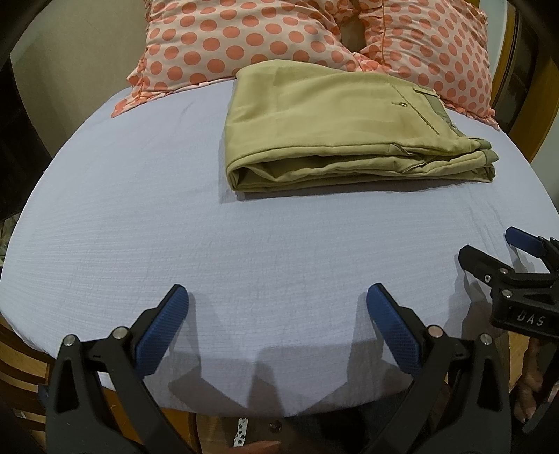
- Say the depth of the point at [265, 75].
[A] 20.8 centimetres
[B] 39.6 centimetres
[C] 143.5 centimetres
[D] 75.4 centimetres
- [A] 20.8 centimetres
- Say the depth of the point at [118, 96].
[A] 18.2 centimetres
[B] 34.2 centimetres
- [B] 34.2 centimetres
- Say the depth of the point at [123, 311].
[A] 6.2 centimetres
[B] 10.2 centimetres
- [B] 10.2 centimetres
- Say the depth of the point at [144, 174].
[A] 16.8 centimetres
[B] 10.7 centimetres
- [A] 16.8 centimetres
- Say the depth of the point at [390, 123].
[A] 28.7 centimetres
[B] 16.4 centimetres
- [B] 16.4 centimetres
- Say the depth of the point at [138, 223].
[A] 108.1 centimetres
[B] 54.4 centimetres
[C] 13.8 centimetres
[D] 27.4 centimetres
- [C] 13.8 centimetres
